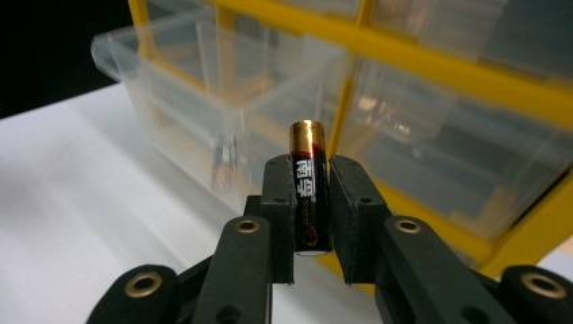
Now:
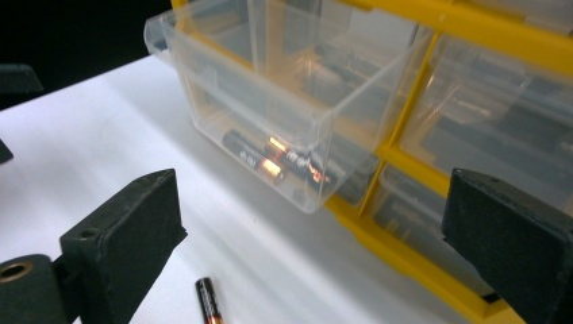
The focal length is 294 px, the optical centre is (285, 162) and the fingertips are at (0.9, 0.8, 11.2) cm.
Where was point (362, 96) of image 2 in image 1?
[282, 100]
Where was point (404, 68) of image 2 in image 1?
[324, 81]
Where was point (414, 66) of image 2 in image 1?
[333, 80]
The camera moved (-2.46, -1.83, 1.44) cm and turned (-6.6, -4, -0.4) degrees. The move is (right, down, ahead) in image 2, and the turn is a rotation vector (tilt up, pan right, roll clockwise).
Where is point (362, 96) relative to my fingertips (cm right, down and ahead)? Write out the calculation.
Same point in image 1: (282, 100)
Lens distortion: small
Corrected for the turn = (282, 100) rotated by (6.6, 4, 0.4) degrees = (303, 63)
Parallax in x = 303 - 362 = -59 px
Pixels from centre = 303 - 285 = 18 px
Depth = (focal length · move right - pixels from centre · move ahead) / parallax = (294 · (-2.46) - 18 · 1.44) / (-59) = (-723.24 - 25.92) / (-59) = -749.16 / (-59) = 12.7 cm
Right of the camera = (x - centre x) · depth / focal length = (362 - 285) · 12.7 / 294 = 3.3 cm
Down from the camera = (y - centre y) · depth / focal length = (96 - 162) · 12.7 / 294 = -2.9 cm
From the fingertips = (right, down, depth) - fingertips = (3.3, -2.9, 12.7) - (0.9, 0.8, 11.2) = (2.4, -3.7, 1.5) cm
Between the fingers? no
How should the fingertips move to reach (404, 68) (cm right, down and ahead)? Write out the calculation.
Same point in image 1: (324, 81)
Lens distortion: small
Corrected for the turn = (324, 81) rotated by (6.6, 4, 0.4) degrees = (348, 42)
Parallax in x = 348 - 404 = -56 px
Pixels from centre = 348 - 285 = 63 px
Depth = (focal length · move right - pixels from centre · move ahead) / parallax = (294 · (-2.46) - 63 · 1.44) / (-56) = (-723.24 - 90.72) / (-56) = -813.96 / (-56) = 14.5 cm
Right of the camera = (x - centre x) · depth / focal length = (404 - 285) · 14.5 / 294 = 5.9 cm
Down from the camera = (y - centre y) · depth / focal length = (68 - 162) · 14.5 / 294 = -4.6 cm
From the fingertips = (right, down, depth) - fingertips = (5.9, -4.6, 14.5) - (0.9, 0.8, 11.2) = (5.0, -5.4, 3.3) cm
Between the fingers? no
